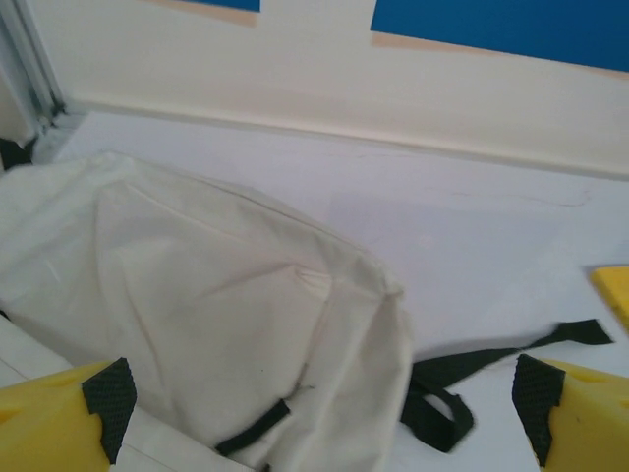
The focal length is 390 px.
[request] depth from camera for pixel (x=334, y=431)
Tell me briefly.
[reply] The z-distance from the camera to pixel (x=334, y=431) is 23.6 cm.
[request] How much farther from the viewer is pixel (x=226, y=75) than the table seen at (x=491, y=403)? Tell me briefly.
[reply] Pixel (x=226, y=75) is farther from the camera than the table seen at (x=491, y=403) by 17.0 cm.
[request] Compute the depth of pixel (x=579, y=189) in camera coordinates. Tell me briefly.
[reply] The camera sees pixel (x=579, y=189) at a depth of 50.5 cm.
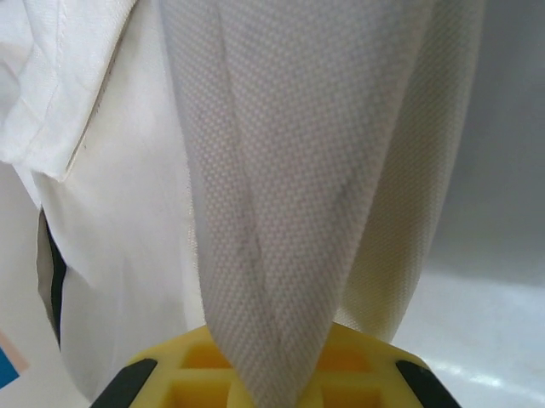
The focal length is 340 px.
[request] depth from camera for pixel (x=329, y=348)
Tell me briefly.
[reply] The z-distance from the camera to pixel (x=329, y=348) is 6.9 cm.
[request] Compute the depth of pixel (x=31, y=307) in camera coordinates. Tell me briefly.
[reply] The camera sees pixel (x=31, y=307) at a depth of 53.6 cm.
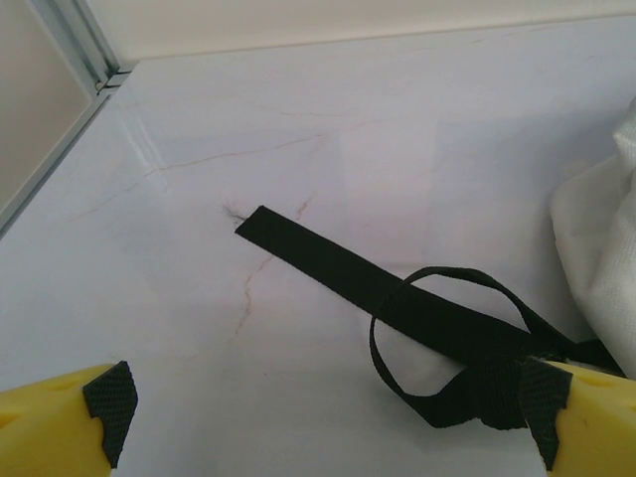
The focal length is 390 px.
[request] depth from camera for the flat black strap seen at (x=328, y=258)
Tell me briefly.
[reply] The z-distance from the camera to the flat black strap seen at (x=328, y=258) is 21.3 cm.
[request] Compute the depth of pixel (x=226, y=212) in camera coordinates. Tell me briefly.
[reply] The camera sees pixel (x=226, y=212) at a depth of 24.9 cm.
